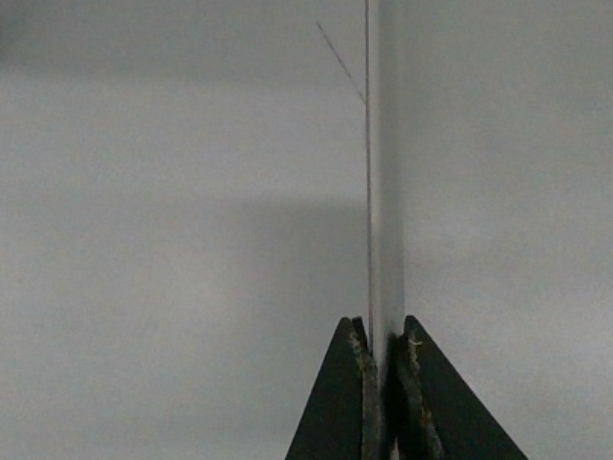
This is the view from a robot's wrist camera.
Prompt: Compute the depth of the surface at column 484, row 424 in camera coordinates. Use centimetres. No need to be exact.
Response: It's roughly 8 cm from the lens.

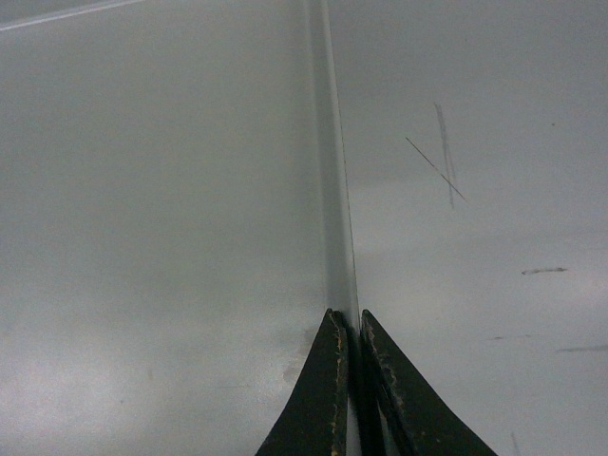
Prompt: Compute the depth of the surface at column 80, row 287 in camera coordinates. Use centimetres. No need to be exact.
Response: It's roughly 12 cm from the lens.

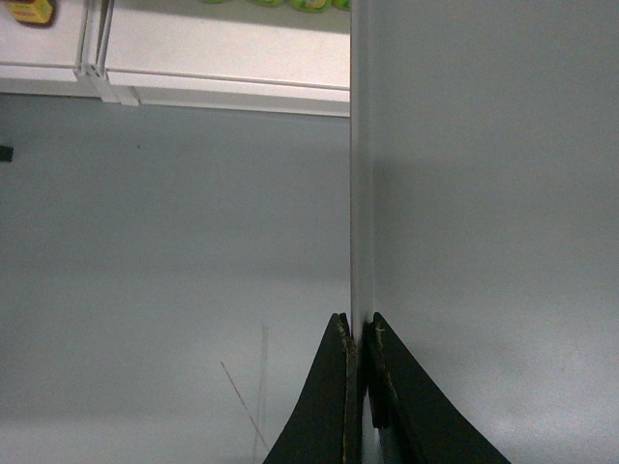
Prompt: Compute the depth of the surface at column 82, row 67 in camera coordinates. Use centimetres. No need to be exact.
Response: It's roughly 85 cm from the lens.

